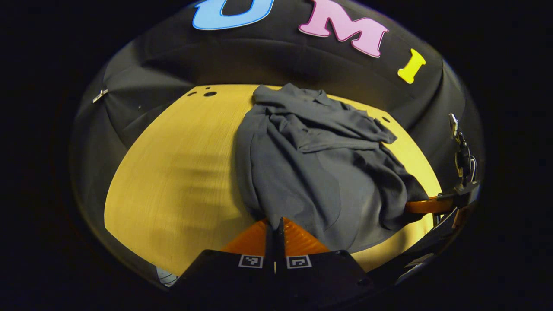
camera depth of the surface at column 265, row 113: 32.3 cm
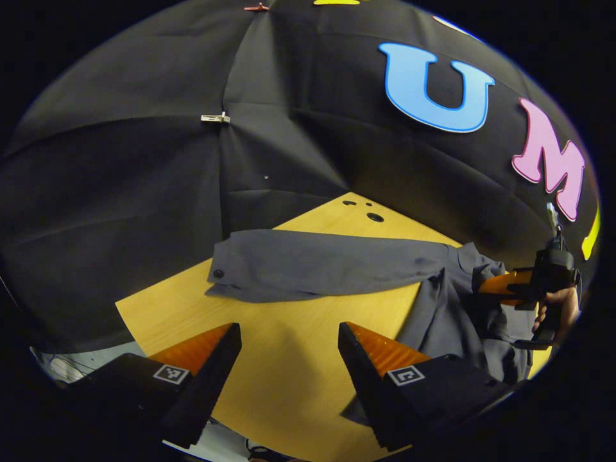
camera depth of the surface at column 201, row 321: 19.6 cm
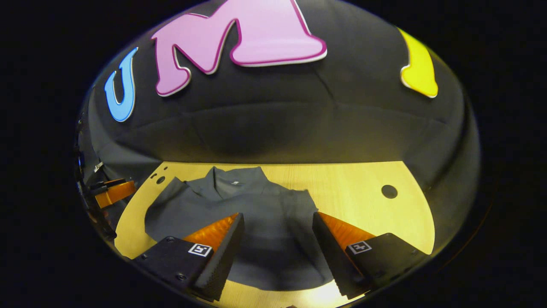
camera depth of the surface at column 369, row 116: 25.1 cm
